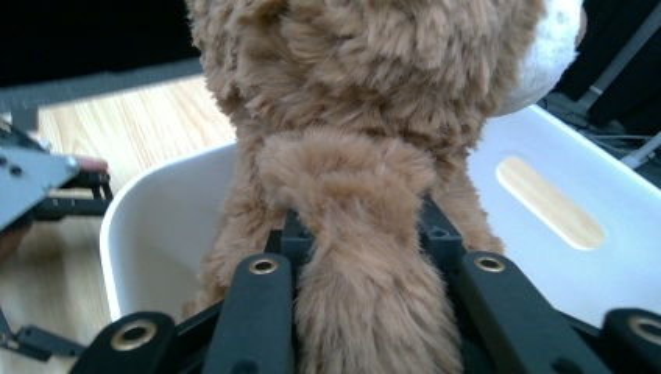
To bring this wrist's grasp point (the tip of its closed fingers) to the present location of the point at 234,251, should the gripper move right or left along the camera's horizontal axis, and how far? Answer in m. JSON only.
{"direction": "left", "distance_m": 0.036}

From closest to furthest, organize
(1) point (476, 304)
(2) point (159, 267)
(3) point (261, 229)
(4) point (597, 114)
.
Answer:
1. (1) point (476, 304)
2. (3) point (261, 229)
3. (2) point (159, 267)
4. (4) point (597, 114)

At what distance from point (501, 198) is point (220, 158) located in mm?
217

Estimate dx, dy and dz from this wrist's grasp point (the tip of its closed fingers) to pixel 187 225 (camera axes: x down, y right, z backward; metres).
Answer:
(0.011, -0.082, -0.063)

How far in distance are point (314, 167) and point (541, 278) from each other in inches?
10.00

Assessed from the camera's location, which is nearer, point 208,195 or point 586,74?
point 208,195

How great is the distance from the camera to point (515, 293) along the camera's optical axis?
0.060m

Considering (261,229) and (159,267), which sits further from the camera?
(159,267)

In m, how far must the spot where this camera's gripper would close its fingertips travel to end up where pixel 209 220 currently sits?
0.102

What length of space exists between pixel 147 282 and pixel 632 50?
2.228m

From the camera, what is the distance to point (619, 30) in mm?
1626

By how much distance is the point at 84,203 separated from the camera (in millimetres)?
239

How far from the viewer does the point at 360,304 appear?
0.204 ft

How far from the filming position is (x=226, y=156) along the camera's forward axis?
166mm

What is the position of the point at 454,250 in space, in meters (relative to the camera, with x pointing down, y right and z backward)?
(0.014, 0.027, -0.074)

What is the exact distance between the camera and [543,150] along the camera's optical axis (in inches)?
9.11

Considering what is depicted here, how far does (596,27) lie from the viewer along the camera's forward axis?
168.7 centimetres

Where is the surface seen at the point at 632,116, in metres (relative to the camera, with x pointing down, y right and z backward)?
(-0.349, 1.469, -1.628)

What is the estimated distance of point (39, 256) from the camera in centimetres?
26.2

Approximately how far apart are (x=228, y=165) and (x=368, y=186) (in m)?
0.110

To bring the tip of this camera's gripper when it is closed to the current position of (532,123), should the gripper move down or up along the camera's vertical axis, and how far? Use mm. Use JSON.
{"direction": "up", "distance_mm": 52}

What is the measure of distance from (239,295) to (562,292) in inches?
10.63

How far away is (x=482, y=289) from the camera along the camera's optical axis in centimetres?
6.2

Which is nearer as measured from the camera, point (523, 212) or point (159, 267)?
point (159, 267)

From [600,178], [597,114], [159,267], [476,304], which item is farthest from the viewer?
[597,114]

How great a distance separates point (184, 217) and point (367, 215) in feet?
0.414

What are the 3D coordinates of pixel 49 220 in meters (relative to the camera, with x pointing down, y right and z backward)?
(0.024, -0.203, -0.243)
